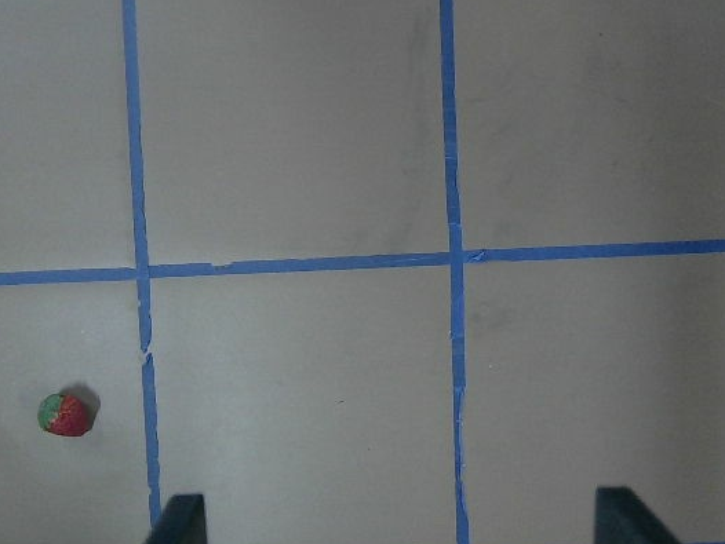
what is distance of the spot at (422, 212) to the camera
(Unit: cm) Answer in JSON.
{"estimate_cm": 48.9}
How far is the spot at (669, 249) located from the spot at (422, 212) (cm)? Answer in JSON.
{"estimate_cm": 18.9}
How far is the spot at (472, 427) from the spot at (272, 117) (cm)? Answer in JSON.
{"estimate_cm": 28.4}
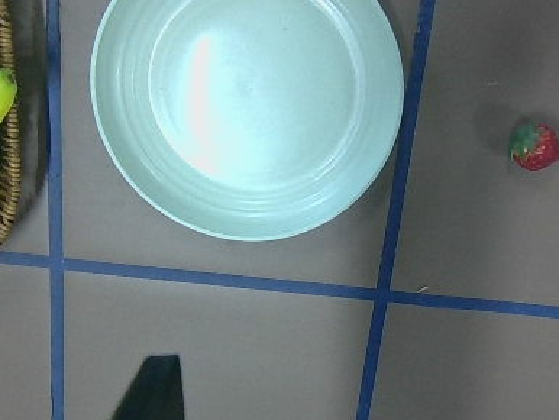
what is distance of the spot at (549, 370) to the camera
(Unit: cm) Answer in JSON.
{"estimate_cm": 51.0}
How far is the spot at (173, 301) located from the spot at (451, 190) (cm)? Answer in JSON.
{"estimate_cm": 21.9}
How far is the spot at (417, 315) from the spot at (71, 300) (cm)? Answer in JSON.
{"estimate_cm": 25.7}
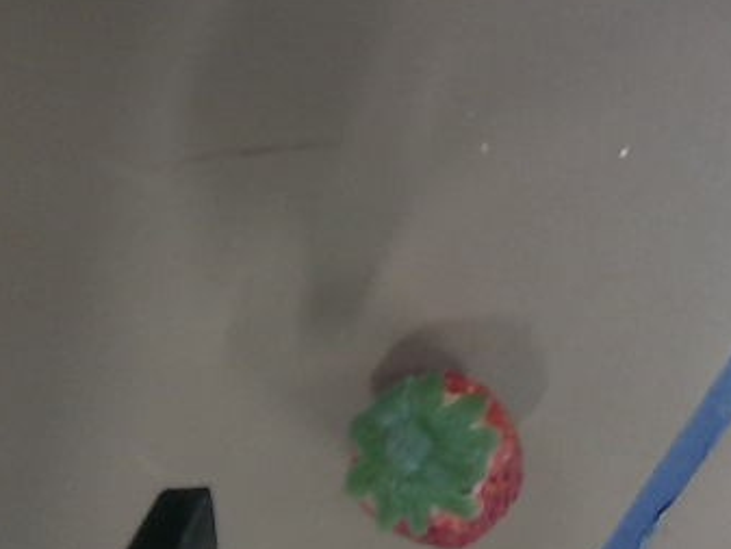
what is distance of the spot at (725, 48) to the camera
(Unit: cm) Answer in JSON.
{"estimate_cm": 16.2}
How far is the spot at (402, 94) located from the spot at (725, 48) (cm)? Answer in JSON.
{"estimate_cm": 5.4}
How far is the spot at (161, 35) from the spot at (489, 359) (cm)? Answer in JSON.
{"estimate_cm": 8.6}
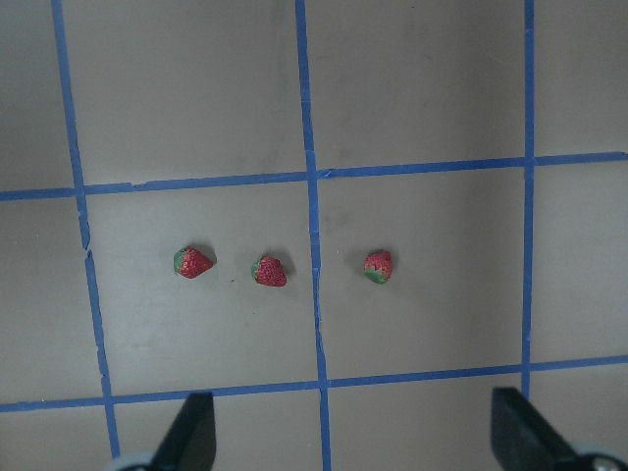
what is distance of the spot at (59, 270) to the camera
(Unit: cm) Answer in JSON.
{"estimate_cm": 48.4}
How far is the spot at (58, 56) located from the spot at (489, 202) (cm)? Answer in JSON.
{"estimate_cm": 47.0}
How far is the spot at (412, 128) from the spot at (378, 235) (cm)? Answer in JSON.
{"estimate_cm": 12.0}
